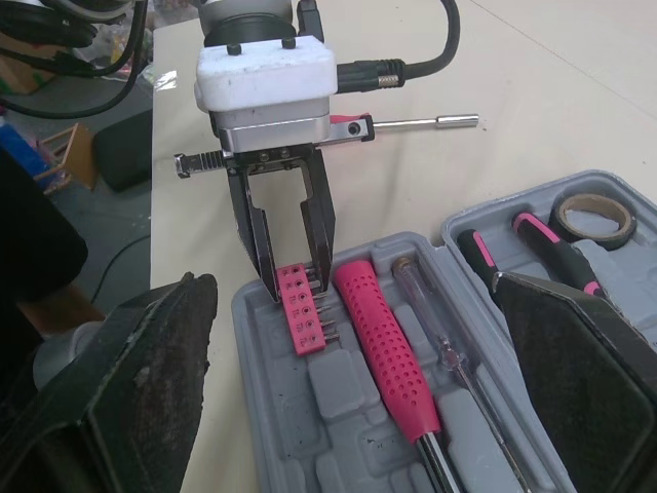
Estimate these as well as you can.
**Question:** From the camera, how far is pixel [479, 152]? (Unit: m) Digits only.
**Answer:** 0.312

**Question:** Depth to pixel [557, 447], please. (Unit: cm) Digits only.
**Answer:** 7.4

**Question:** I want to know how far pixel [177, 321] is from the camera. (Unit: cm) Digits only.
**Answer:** 7.5

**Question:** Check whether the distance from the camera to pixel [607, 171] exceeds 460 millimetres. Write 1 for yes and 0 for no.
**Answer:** 0

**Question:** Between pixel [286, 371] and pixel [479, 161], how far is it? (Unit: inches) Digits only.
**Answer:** 8.3

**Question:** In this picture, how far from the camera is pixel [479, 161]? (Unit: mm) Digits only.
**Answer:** 306

